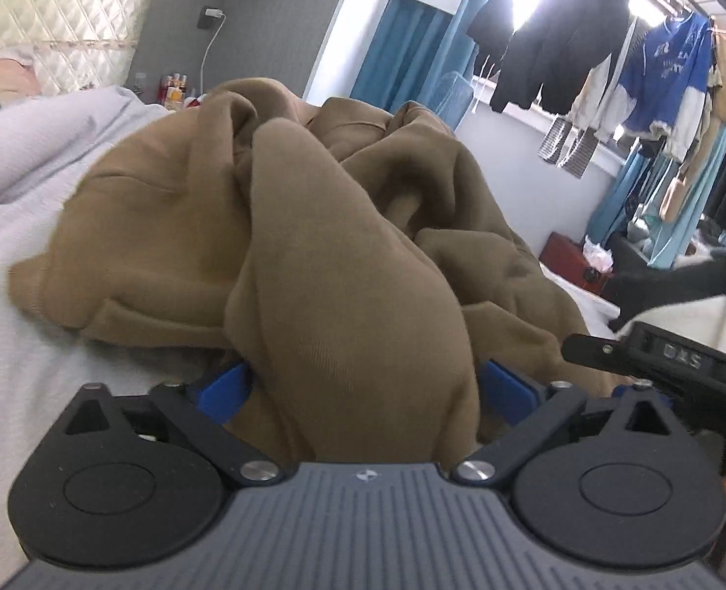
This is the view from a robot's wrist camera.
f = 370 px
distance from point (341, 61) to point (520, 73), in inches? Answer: 28.7 inches
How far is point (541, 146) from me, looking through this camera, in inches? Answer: 70.9 inches
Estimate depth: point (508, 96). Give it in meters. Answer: 1.026 meters
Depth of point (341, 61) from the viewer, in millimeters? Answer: 1293 millimeters
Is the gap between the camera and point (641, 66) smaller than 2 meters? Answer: Yep
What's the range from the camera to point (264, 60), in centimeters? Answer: 105.8 centimeters
